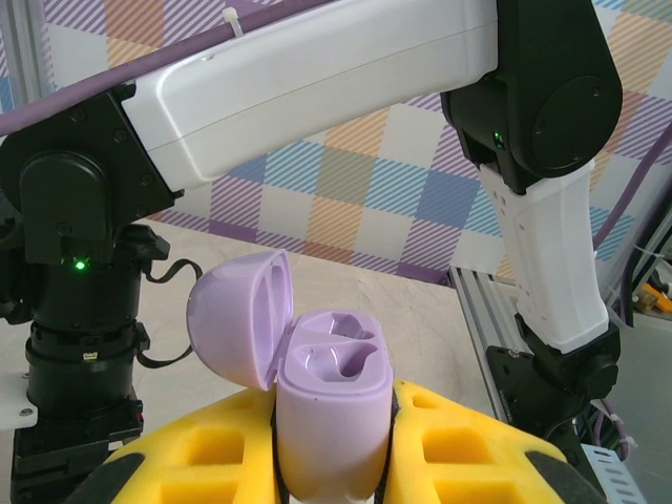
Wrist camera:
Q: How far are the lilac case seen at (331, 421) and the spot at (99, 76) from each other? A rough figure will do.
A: Close to 18 centimetres.
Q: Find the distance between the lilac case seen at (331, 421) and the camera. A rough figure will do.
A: 7 centimetres, roughly.
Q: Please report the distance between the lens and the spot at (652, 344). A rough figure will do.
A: 65 centimetres.
